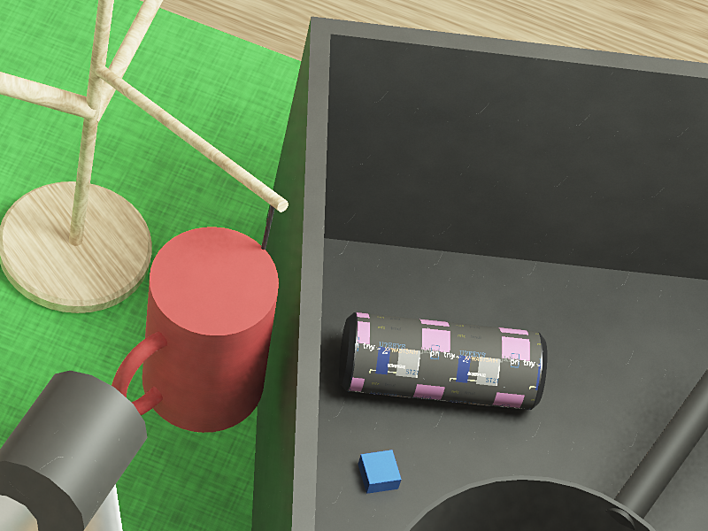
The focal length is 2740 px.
- What is the depth value of the block located at (x=379, y=472)? I need it in meters.
- 1.80 metres
- Please verify whether the lens is less than 0.74 metres from the mug located at (x=205, y=330). Answer yes or no.
- No
- Please report the distance between the lens and the can located at (x=442, y=361). I need it in meters.
- 1.81 metres
- what is distance between the spot at pixel (x=391, y=303) and the can located at (x=442, y=361)
I need it in meters.
- 0.10 metres
- Looking at this photo, what's the depth of the spot at pixel (x=535, y=259)? I need it in meters.
- 1.94 metres
- How far from the camera would you say the spot at pixel (x=196, y=163) is? I need it in meters.
- 1.94 metres
- Distance of the spot at pixel (x=196, y=163) relative to the mug located at (x=205, y=330)? I need it in meters.
- 0.37 metres
